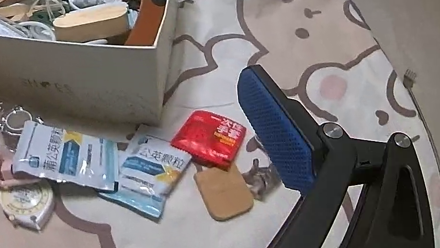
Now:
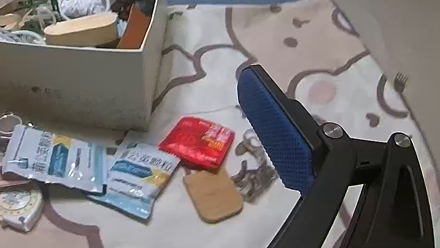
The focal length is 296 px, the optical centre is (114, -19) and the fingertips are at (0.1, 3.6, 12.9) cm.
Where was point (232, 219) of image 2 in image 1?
[241, 217]
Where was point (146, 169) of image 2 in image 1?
[158, 165]
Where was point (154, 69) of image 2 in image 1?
[165, 60]
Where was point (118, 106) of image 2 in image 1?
[129, 101]
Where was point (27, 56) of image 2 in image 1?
[35, 51]
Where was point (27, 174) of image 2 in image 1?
[37, 173]
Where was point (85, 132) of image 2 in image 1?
[97, 127]
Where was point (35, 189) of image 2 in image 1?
[46, 188]
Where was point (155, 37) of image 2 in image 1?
[166, 27]
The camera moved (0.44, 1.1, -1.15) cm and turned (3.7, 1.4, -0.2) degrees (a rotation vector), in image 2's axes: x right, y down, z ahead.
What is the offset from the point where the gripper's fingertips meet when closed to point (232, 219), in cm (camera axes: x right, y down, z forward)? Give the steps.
Same point in image 1: (241, 217)
Lens distortion: too large to triangulate
Estimated depth ~ 17.5 cm
Right of the camera ~ 10.0 cm
Down from the camera ~ 20.1 cm
From the fingertips = (right, down, depth) - fingertips = (10.0, 20.1, 17.5) - (0.1, 3.6, 12.9) = (9.9, 16.5, 4.6) cm
Is that point where the fingertips would close? no
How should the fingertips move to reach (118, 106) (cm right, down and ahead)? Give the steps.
Same point in image 1: (129, 101)
Lens distortion: small
Without the rotation = (129, 101) rotated by (-3.7, -1.4, 0.2) degrees = (122, 124)
Shift in y = 124 - 106 = 18 px
Pixels from centre = 124 - (-19) = 143 px
Depth = (focal length * move down - pixels from centre * move ahead) / shift = (296 * 1.1 - 143 * (-1.15)) / 18 = (325.6 - (-164.45)) / 18 = 490.05 / 18 = 27.2 cm
Right of the camera ~ 0.3 cm
Down from the camera ~ 12.2 cm
From the fingertips = (right, down, depth) - fingertips = (0.3, 12.2, 27.2) - (0.1, 3.6, 12.9) = (0.2, 8.6, 14.3) cm
Is that point where the fingertips would close? no
